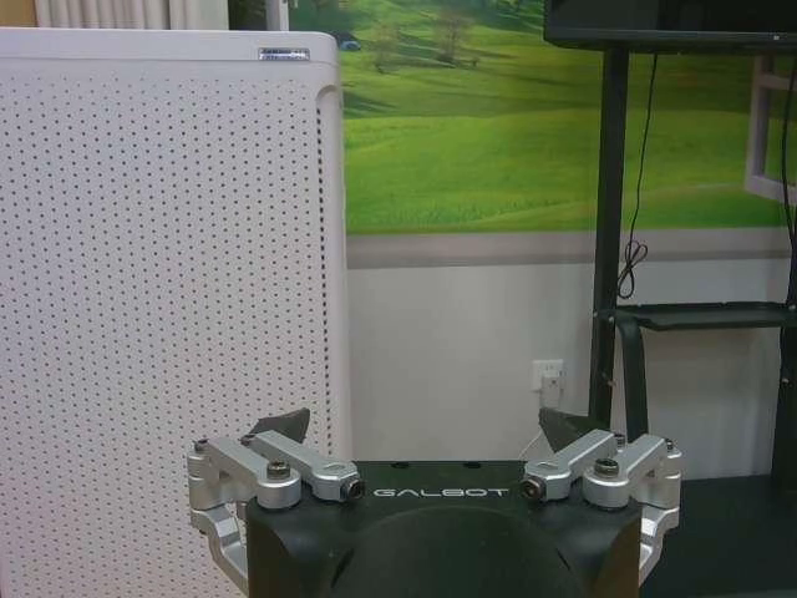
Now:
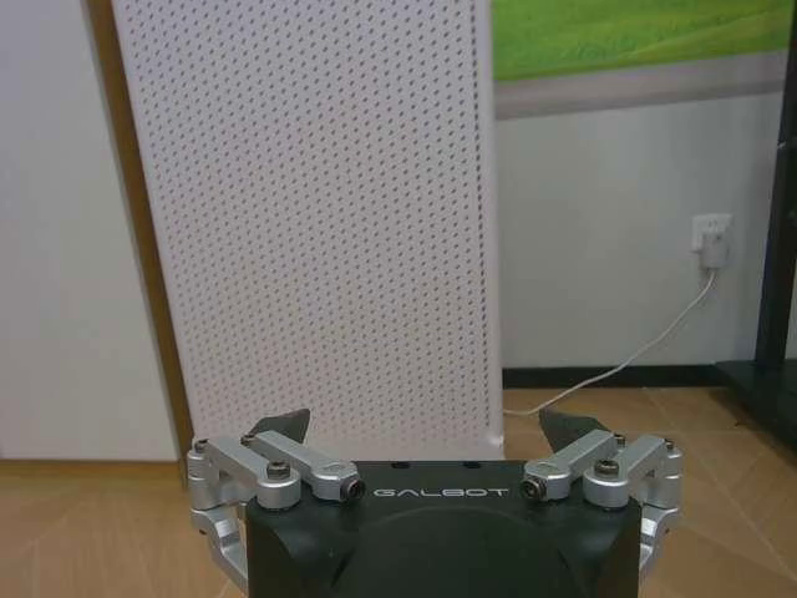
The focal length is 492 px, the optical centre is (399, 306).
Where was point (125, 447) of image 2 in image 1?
out of view
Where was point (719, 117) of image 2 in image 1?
[550, 279]
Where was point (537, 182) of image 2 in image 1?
[399, 325]
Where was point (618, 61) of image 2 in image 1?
[468, 226]
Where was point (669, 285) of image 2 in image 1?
[515, 420]
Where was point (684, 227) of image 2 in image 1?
[525, 369]
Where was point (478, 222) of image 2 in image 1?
[325, 415]
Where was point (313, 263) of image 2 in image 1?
[157, 449]
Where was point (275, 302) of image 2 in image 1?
[114, 487]
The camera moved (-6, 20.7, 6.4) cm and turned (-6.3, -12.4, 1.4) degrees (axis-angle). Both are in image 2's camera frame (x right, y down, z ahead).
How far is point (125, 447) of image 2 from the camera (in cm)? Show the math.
Same point in image 1: out of view, so can't triangulate
Estimated depth ≈ 95.4 cm
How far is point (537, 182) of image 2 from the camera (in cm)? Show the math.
Same point in image 1: (399, 325)
Lens distortion: small
With the camera's turn undone = (399, 325) rotated by (6.3, 12.4, -1.4) degrees = (507, 269)
Parallax in y = 269 − 182 = 87 px
Pixels from centre = 269 − 306 = -37 px
Depth = (focal length × move down − pixels from centre × move ahead) / parallax = (492 × 20.7 − (-37) × 6.4) / 87 = (10184.4 − (-236.8)) / 87 = 10421.2 / 87 = 119.8 cm
